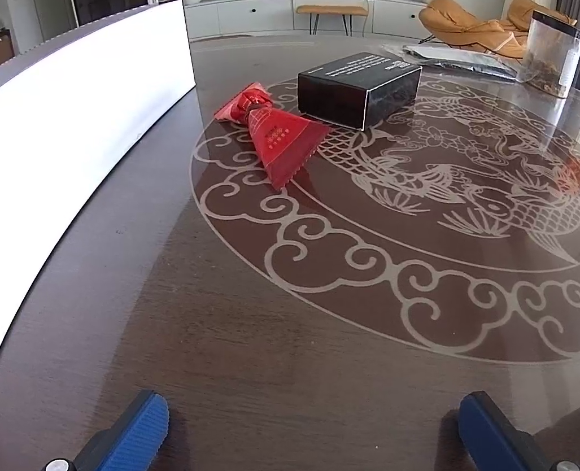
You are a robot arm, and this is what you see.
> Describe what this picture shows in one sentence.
A gripper's camera looks across a shiny dark brown table with a pale swirling pattern, on which a red wrapped item and a black box sit near the far side.
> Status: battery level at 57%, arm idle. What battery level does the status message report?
The battery level is reported as 57%.
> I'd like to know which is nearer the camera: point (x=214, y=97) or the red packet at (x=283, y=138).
The red packet at (x=283, y=138).
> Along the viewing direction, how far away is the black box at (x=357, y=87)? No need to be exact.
22 cm.
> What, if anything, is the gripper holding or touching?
The gripper isn't holding or touching anything.
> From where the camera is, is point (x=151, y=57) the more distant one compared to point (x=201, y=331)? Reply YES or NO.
YES.
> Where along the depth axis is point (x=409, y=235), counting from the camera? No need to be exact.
16 cm.
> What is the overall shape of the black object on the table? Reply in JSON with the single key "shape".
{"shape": "rectangular box"}
